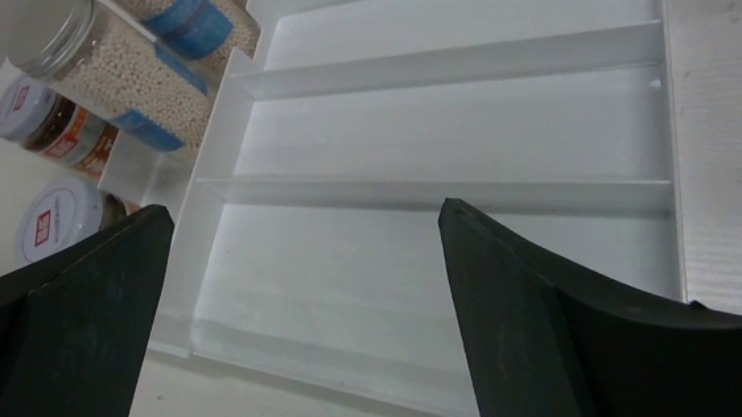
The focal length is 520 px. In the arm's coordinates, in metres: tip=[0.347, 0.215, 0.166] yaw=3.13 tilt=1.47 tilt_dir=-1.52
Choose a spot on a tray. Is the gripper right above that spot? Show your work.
Tray: at (485, 69)
Spot straight below the gripper: (460, 323)
Error right in the image ≈ 0.040 m
Error up in the image ≈ 0.135 m
Image right, in the arm's axes = (cos(yaw), sin(yaw)) = (cos(3.13), sin(3.13)) = (-1.000, 0.012)
Image up, in the arm's axes = (-sin(yaw), cos(yaw)) = (-0.012, -1.000)
Move = error right × image right + error up × image up = 0.040 × (-1.000, 0.012) + 0.135 × (-0.012, -1.000) = (-0.042, -0.135) m
New position = tip + move = (0.347, 0.215) + (-0.042, -0.135) = (0.305, 0.080) m
Length of the move = √((-0.042)² + (-0.135)²) = 0.141 m
Lined up (within 0.02 m)? 0.141 ≥ 0.02, so no
